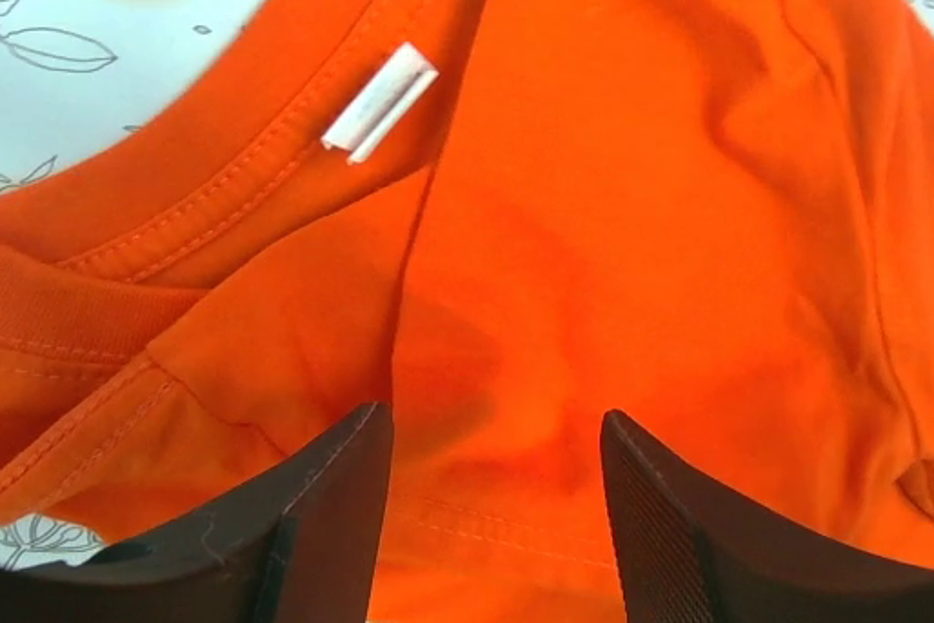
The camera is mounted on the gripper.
Prompt: Give an estimate of the overall length of the white label.
Response: 27 millimetres.

Prompt: Which one is closer up, the orange-red t-shirt or the white label?
Response: The white label.

